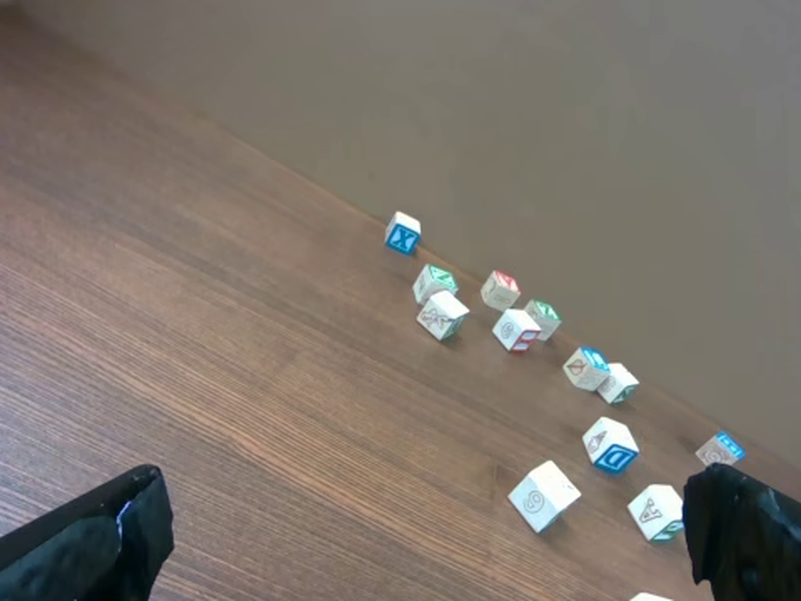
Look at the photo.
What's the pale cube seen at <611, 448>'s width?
approximately 4.1 centimetres
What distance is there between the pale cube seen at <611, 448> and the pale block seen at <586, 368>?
approximately 11.4 centimetres
